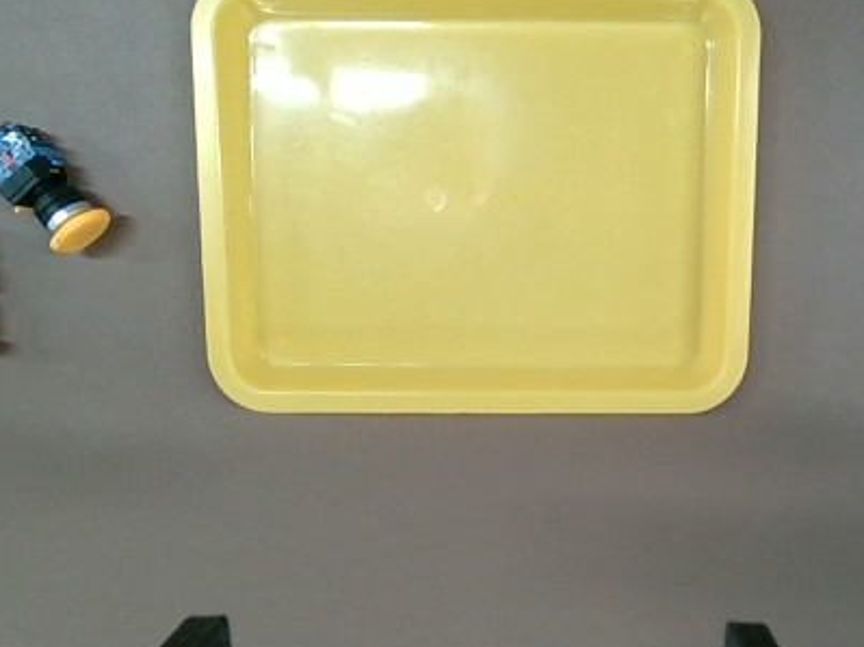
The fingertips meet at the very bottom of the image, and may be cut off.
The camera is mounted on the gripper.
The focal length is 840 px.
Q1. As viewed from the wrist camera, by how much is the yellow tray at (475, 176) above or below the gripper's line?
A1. up by 11.8 centimeters

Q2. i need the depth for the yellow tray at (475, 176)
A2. 52.8 centimeters

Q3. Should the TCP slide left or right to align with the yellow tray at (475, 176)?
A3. left

